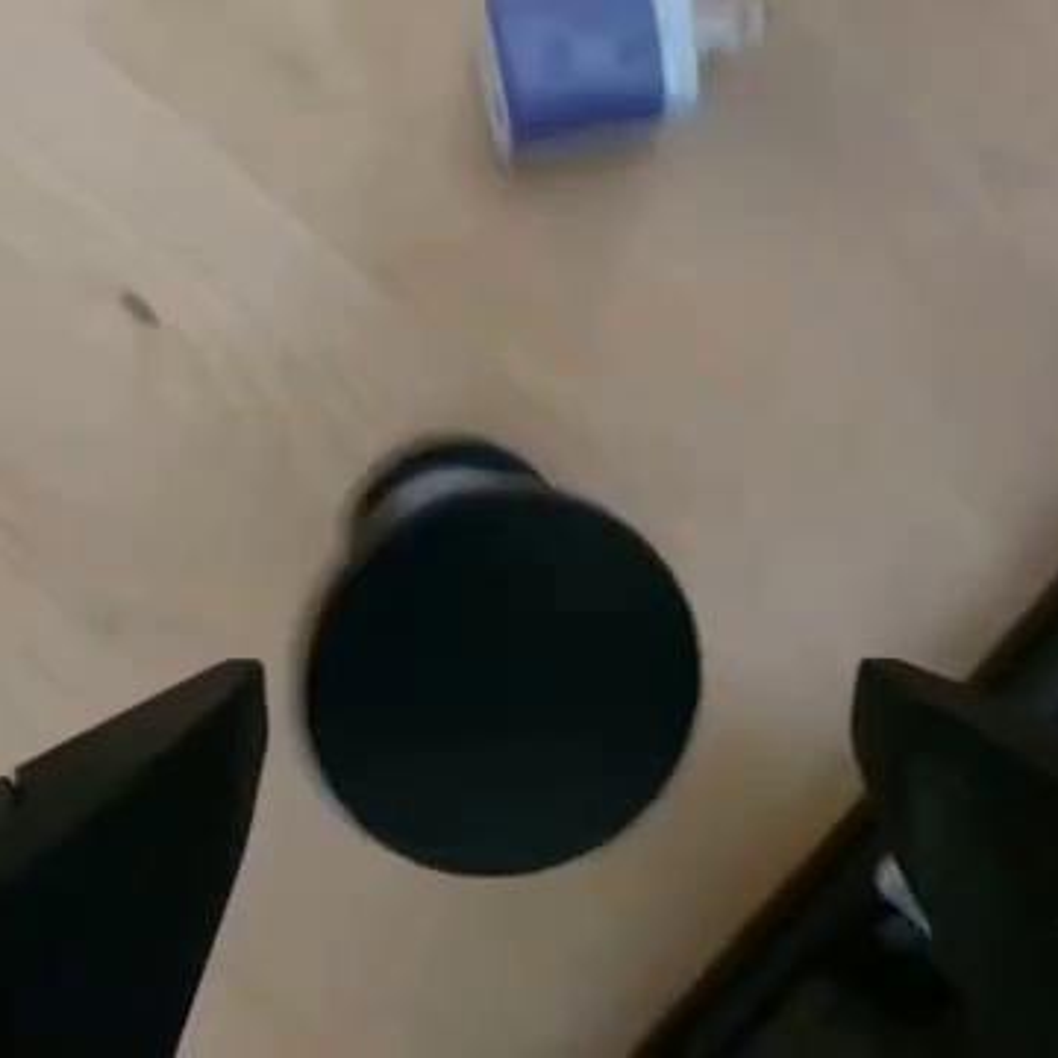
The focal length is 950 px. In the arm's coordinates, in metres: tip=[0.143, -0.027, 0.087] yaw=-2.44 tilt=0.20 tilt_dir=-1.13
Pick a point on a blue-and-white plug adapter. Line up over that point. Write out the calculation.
Blue-and-white plug adapter: at (589, 60)
Going straight down, the gripper lands at: (557, 694)
Error right in the image ~ 0.015 m
Error up in the image ~ 0.092 m
Image right, in the arm's axes = (cos(yaw), sin(yaw)) = (cos(-2.44), sin(-2.44)) = (-0.764, -0.645)
Image up, in the arm's axes = (-sin(yaw), cos(yaw)) = (0.645, -0.764)
Move = error right * image right + error up * image up = 0.015 * (-0.764, -0.645) + 0.092 * (0.645, -0.764) = (0.048, -0.080) m
Goal = tip + move = (0.143, -0.027) + (0.048, -0.080) = (0.191, -0.107) m
Length of the move = sqrt(0.048**2 + (-0.080)**2) = 0.093 m
Lined up already (within 0.02 m)? 0.093 >= 0.02, so no
